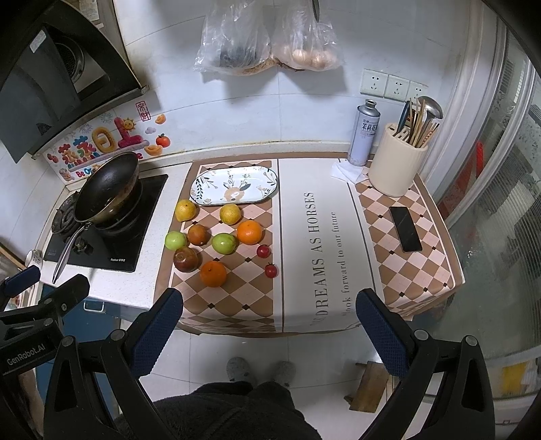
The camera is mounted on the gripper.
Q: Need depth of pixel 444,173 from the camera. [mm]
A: About 599 millimeters.
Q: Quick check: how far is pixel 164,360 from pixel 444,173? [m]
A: About 1.773 meters, straight-line.
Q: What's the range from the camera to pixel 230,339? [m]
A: Its depth is about 1.087 meters.
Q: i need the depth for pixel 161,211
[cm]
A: 62.6 centimeters.
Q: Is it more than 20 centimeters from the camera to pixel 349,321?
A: yes
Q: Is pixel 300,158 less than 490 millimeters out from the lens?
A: no
